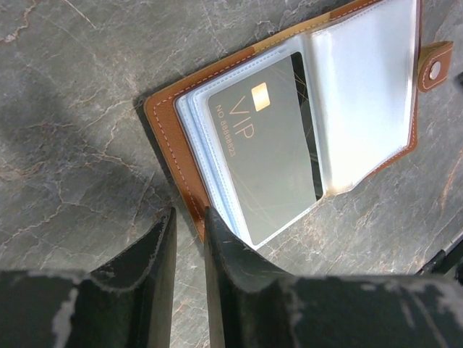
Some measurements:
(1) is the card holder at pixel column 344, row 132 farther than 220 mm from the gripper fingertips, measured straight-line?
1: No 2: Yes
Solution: 1: No
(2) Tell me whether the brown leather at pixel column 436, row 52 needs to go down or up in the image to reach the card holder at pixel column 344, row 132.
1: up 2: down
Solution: 2: down
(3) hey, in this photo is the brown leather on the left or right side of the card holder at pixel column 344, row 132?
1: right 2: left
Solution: 1: right
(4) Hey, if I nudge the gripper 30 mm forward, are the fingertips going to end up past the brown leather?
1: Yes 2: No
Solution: 2: No
